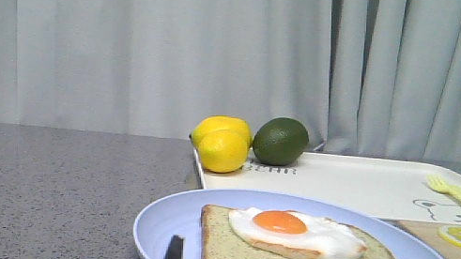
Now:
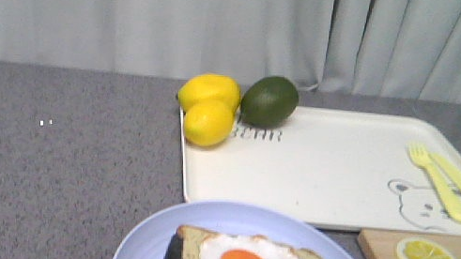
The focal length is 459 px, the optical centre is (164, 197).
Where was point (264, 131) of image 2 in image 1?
[278, 168]
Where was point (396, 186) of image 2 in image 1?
[422, 203]
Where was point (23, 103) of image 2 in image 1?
[40, 146]
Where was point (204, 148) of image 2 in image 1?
[220, 174]
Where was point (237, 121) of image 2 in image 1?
[250, 161]
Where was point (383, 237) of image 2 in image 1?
[423, 225]
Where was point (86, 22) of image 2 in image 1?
[103, 87]
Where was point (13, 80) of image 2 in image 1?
[31, 134]
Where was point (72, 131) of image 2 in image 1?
[89, 162]
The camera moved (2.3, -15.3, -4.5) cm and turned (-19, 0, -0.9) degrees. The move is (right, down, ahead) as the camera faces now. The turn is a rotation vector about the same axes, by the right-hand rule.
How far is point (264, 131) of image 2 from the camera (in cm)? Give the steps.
In image 1: (278, 168)
Lens distortion: small
Without the rotation = (278, 168) rotated by (19, 0, 0.9) degrees = (289, 8)
Parallax in y = 8 - 131 = -123 px
Pixels from centre = 8 - 197 = -189 px
Depth = (focal length * move down - pixels from centre * move ahead) / parallax = (459 * (-15.3) - (-189) * (-4.5)) / (-123) = (-7022.7 - 850.5) / (-123) = -7873.2 / (-123) = 64.0 cm
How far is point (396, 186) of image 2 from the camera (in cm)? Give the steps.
In image 1: (422, 203)
Lens distortion: small
Without the rotation = (422, 203) rotated by (19, 0, 0.9) degrees = (436, 50)
Parallax in y = 50 - 186 = -136 px
Pixels from centre = 50 - 197 = -147 px
Depth = (focal length * move down - pixels from centre * move ahead) / parallax = (459 * (-15.3) - (-147) * (-4.5)) / (-136) = (-7022.7 - 661.5) / (-136) = -7684.2 / (-136) = 56.5 cm
